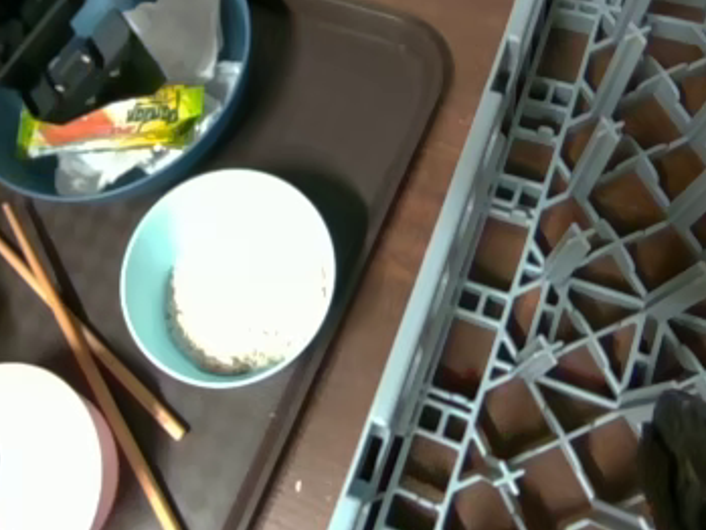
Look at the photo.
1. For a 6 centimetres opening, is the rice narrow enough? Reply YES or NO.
NO
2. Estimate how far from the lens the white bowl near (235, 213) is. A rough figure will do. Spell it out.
thirty-nine centimetres
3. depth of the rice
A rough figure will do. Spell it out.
thirty-eight centimetres
